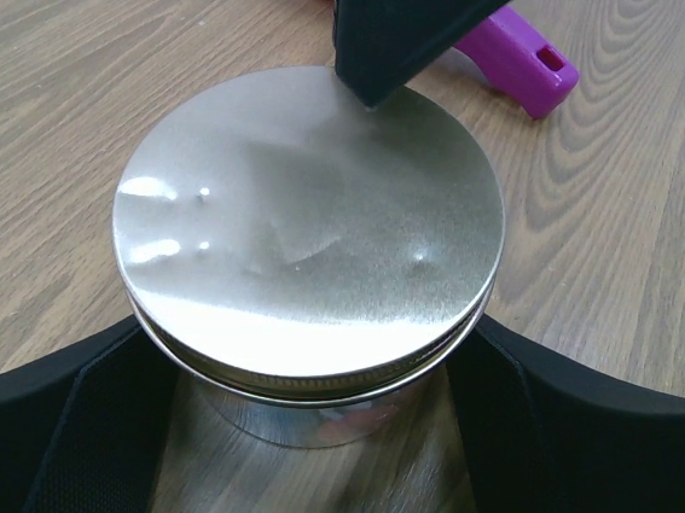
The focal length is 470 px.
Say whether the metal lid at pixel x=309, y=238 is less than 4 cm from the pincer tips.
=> no
